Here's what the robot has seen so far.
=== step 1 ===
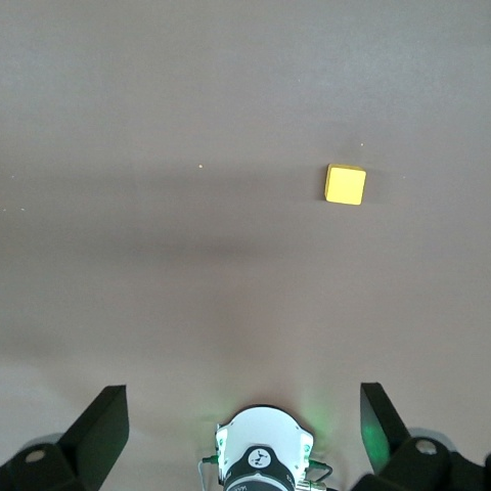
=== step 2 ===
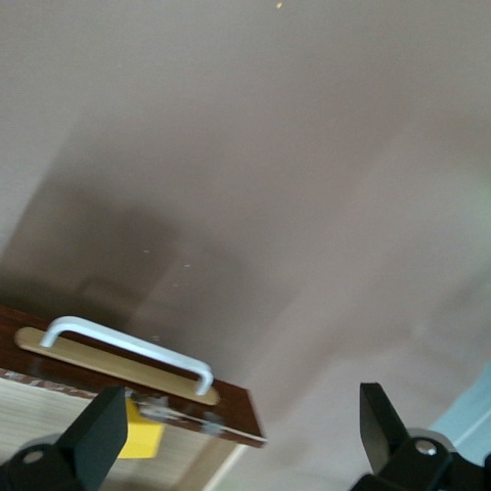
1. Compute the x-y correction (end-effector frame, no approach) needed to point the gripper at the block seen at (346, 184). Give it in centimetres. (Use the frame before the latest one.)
12.3 centimeters right, 10.2 centimeters up
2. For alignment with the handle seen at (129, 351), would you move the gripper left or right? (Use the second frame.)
left
